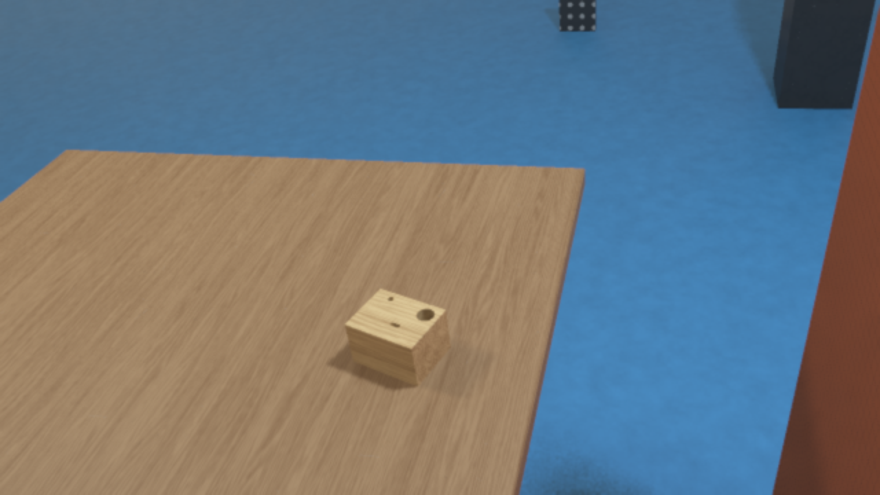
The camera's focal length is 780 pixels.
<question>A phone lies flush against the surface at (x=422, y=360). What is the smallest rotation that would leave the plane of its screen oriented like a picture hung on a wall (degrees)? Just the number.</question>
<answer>0</answer>
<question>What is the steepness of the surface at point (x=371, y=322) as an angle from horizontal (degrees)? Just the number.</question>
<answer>0</answer>
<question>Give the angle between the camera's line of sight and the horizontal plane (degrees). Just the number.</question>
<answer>36</answer>
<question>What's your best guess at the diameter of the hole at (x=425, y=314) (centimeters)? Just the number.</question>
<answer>2.1</answer>
